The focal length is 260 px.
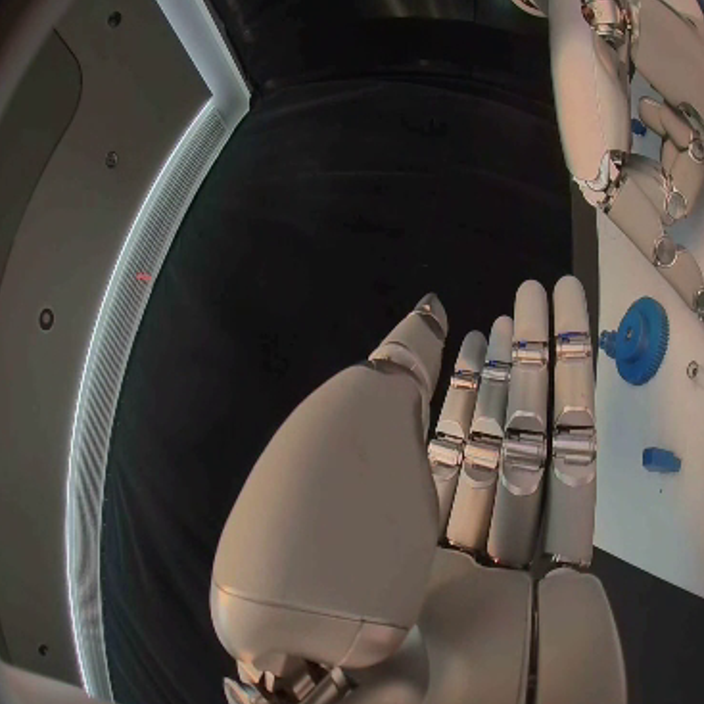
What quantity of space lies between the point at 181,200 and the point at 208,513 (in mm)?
1571

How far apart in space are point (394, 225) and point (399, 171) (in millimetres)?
206

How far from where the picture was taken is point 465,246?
0.621 meters

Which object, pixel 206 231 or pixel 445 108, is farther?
pixel 206 231

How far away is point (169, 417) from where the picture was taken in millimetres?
896

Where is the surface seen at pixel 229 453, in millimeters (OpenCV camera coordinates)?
(-369, 228, 709)

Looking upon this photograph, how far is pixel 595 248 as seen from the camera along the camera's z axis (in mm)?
229

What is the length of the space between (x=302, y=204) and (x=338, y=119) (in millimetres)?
472

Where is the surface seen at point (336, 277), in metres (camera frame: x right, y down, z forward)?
(-0.046, -0.173, 0.750)

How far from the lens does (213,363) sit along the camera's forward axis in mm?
859

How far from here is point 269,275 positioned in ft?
2.867

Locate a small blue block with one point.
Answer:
(660,459)

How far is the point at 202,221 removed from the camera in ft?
4.270

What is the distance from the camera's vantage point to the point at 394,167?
819 mm

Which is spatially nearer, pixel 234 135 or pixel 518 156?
pixel 518 156

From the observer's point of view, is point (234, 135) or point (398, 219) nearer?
point (398, 219)

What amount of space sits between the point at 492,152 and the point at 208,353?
1.112 m

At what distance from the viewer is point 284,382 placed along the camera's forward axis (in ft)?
2.315
